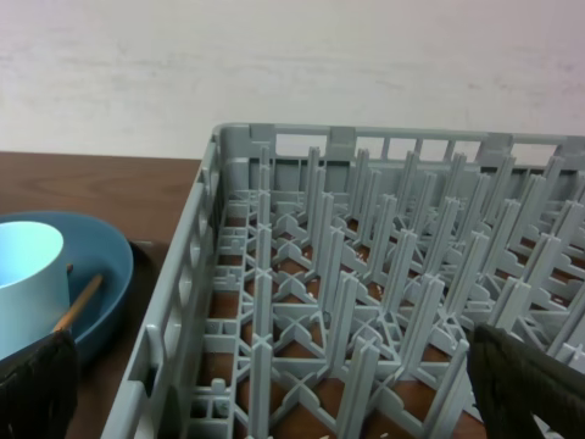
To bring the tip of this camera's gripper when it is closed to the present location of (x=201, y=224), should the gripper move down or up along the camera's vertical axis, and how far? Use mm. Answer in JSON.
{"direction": "up", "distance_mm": 30}

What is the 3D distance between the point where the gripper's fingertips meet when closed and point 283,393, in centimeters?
18.5

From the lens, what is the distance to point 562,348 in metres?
0.296

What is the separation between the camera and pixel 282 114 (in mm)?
581

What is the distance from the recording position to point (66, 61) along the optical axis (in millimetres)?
531

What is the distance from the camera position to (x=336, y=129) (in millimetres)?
460

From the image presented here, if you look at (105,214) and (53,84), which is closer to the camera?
(105,214)

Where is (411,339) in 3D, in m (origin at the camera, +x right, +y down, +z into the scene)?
(0.080, 0.081, 0.273)

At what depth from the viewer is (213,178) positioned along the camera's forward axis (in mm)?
380

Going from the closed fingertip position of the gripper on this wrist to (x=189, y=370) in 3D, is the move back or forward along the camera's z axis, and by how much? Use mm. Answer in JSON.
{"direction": "forward", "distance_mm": 147}

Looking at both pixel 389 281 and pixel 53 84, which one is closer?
pixel 389 281

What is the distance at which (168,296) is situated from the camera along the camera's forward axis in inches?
8.17

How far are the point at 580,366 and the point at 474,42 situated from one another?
0.427m

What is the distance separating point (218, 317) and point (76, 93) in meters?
0.435

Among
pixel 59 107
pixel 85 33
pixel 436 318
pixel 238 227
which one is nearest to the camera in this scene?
pixel 436 318

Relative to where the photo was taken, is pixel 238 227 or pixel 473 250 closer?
pixel 473 250

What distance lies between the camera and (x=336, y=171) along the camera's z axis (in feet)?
1.582

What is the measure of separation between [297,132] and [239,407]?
30.9 centimetres

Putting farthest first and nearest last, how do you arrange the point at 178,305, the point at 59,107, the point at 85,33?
the point at 59,107, the point at 85,33, the point at 178,305

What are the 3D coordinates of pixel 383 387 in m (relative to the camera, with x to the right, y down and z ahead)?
(0.058, 0.108, 0.259)

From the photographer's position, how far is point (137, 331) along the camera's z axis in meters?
0.311

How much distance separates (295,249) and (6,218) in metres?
0.272

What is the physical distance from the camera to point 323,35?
0.532 m

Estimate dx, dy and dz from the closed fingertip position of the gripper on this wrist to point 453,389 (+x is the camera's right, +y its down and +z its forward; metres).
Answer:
(0.097, 0.060, 0.132)

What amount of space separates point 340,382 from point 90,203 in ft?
1.227

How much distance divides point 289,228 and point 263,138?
0.375 ft

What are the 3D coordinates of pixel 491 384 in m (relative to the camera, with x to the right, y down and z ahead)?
(0.041, 0.034, 0.084)
